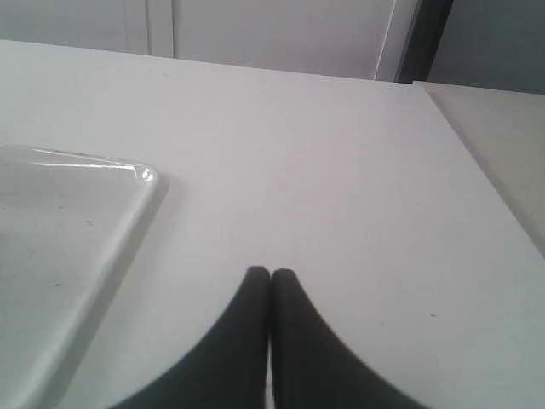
Operator: Give me the range from the camera to the tray located at (129, 204).
Robot: 0.398 metres
Operator: Given the spot at (181, 256) and the spot at (458, 62), return the one closer to the camera.
Robot: the spot at (181, 256)
Operator: Looking at this photo, what's the depth of the spot at (536, 153)?
Robot: 0.556 metres
Operator: What's the difference between how far the spot at (427, 94) is and how far the spot at (398, 301) is from the camera?
Robot: 0.373 metres
Operator: Work out how far the spot at (504, 247) is from the camera's viewpoint.
Robot: 0.389 metres
